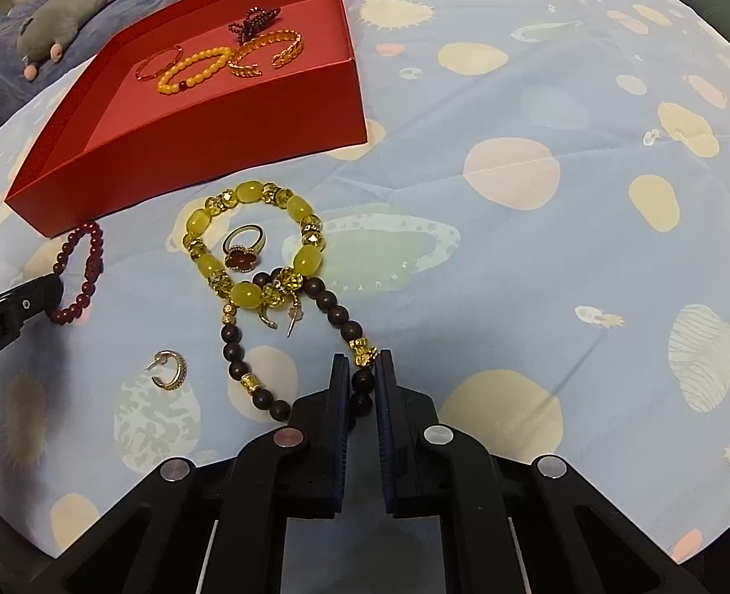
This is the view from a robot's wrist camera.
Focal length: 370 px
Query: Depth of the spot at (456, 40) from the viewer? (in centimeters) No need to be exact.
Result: 21
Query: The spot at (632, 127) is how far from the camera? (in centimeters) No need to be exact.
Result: 16
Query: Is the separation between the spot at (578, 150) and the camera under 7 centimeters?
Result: no
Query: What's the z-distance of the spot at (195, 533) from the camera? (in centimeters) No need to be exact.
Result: 6
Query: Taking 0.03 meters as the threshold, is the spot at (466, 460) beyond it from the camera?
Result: yes
